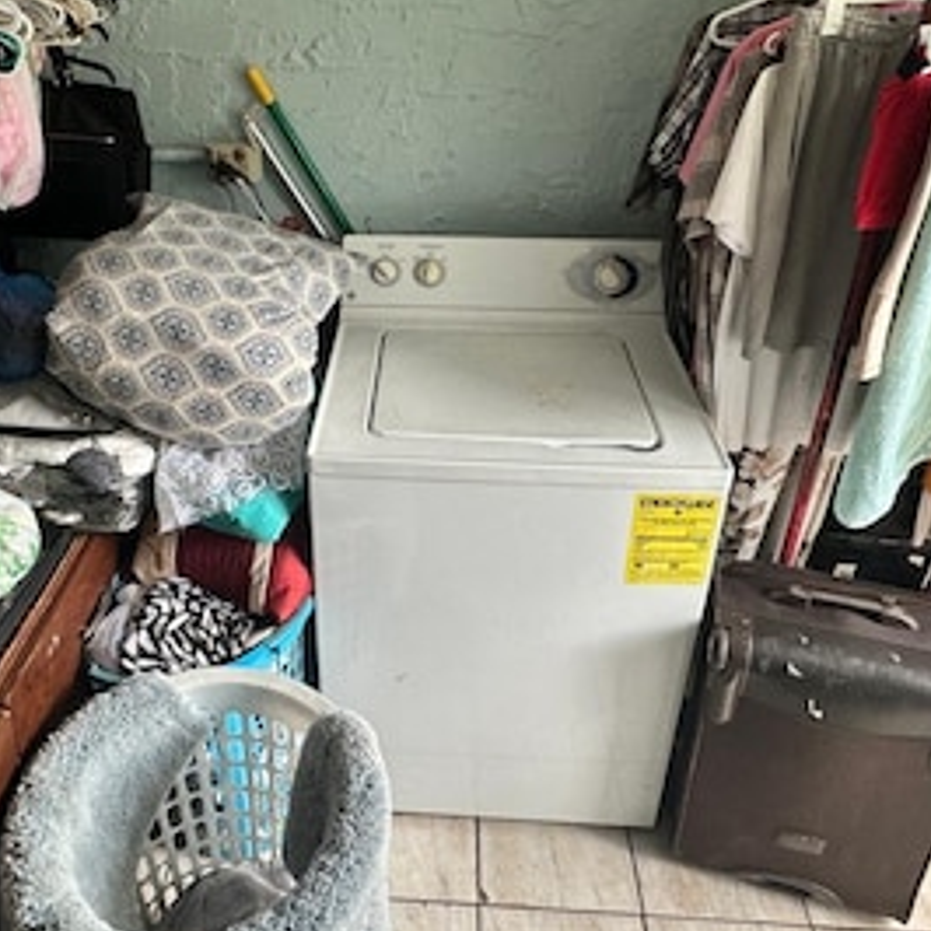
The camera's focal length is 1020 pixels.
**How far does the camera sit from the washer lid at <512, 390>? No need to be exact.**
167 centimeters

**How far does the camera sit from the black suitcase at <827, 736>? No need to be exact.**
153 centimeters

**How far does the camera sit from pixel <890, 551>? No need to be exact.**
178 centimeters

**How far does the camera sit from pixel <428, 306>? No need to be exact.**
189 centimeters

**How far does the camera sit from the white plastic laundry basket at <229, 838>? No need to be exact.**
152 centimeters

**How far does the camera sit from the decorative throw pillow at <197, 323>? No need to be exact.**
151 centimeters

